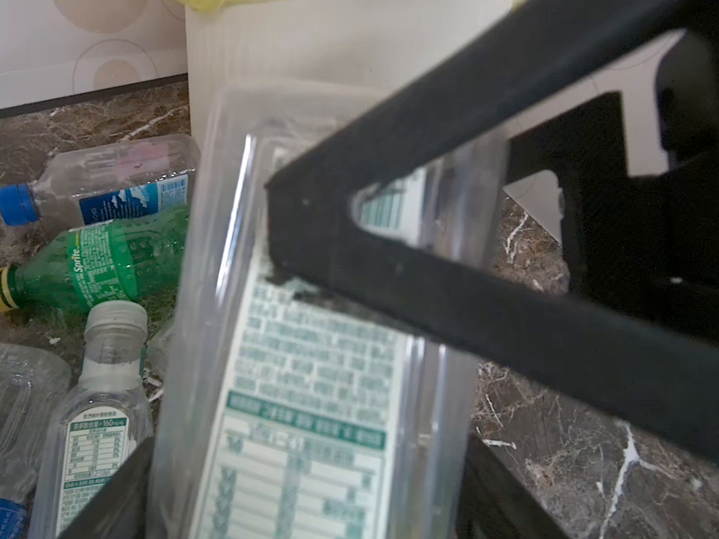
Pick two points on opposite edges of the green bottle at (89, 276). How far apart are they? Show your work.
Physical span ≈ 5.4 cm
Opposite edges: (80, 228), (95, 304)
Apparent span = √((95 - 80)² + (304 - 228)²) = 77 px
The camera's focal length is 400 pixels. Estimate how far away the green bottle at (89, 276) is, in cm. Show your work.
Distance = focal length · physical span / apparent span = 400 · 5.4 / 77 = 28.1 cm
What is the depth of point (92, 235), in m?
0.295
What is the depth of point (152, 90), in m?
0.490
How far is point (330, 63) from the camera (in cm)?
24.7
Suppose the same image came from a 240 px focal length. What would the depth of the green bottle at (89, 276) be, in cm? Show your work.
Distance = focal length · physical span / apparent span = 240 · 5.4 / 77 = 16.8 cm
